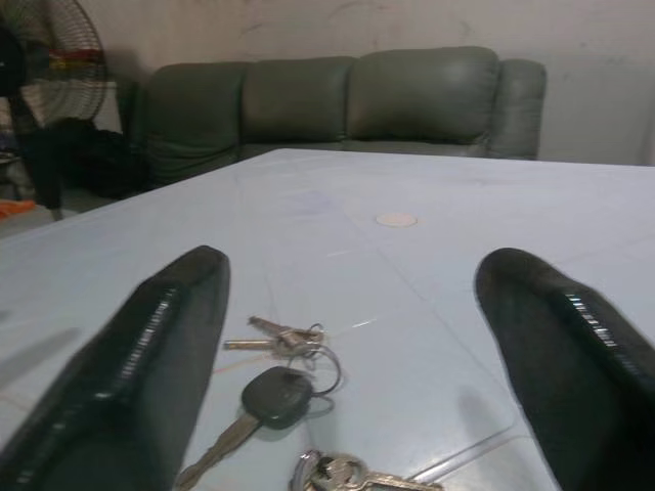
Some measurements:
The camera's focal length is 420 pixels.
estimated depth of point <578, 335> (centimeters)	6.6
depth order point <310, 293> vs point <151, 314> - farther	point <310, 293>
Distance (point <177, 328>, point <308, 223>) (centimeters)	40.0
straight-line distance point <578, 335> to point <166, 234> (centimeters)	43.7
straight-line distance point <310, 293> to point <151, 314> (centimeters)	25.3
